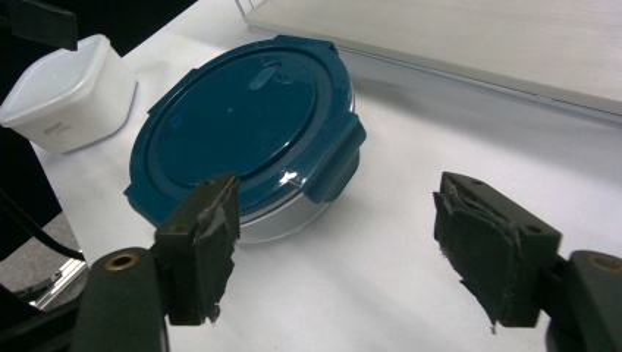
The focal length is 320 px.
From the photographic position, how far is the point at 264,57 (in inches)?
8.57

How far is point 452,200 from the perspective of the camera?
0.09m

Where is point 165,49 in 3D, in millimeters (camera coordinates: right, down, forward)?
(-204, -178, 446)

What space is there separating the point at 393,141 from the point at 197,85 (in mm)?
147

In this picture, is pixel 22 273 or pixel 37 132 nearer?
pixel 37 132

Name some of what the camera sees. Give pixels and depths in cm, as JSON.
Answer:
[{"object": "lid", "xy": [235, 125], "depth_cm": 18.7}]

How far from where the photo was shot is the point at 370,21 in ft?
0.99

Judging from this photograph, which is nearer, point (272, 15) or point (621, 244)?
point (621, 244)

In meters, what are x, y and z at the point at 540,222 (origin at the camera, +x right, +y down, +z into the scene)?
(0.051, 0.010, 0.071)

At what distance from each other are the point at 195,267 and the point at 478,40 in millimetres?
262

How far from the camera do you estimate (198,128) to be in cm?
19.8

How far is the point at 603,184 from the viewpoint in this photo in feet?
0.56

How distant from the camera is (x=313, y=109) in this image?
174 mm

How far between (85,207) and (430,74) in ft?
1.09

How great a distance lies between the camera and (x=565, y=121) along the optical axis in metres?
0.20

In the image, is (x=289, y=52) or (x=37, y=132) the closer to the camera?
(x=289, y=52)

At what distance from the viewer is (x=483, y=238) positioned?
0.254ft

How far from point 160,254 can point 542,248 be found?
0.270 ft
